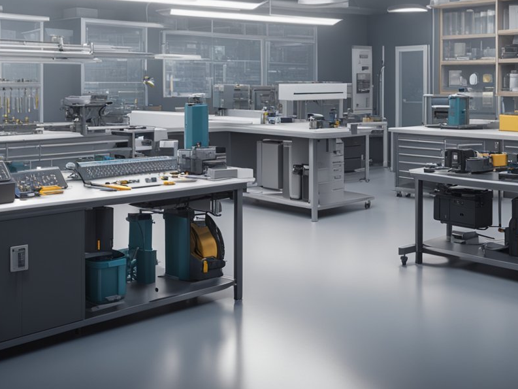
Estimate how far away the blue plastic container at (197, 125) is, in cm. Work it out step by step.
Edge pixels: (196, 103), (196, 146)
Real size ≈ 30.9 cm
Size in the image = 146 - 103 = 43 px
Focal length ≈ 630 px
Distance = focal length × real size / size in the image = 630 × 30.9 / 43 = 452.7 cm
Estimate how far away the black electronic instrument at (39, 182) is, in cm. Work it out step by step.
Edge pixels: (14, 185), (64, 179)
Real size ≈ 27.9 cm
Size in the image = √((64 - 14)² + (185 - 179)²) = 50 px
Distance = focal length × real size / size in the image = 630 × 27.9 / 50 = 351.5 cm
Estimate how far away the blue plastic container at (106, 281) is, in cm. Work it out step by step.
Edge pixels: (106, 251), (106, 303)
Real size ≈ 29.3 cm
Size in the image = 303 - 251 = 52 px
Distance = focal length × real size / size in the image = 630 × 29.3 / 52 = 355.0 cm
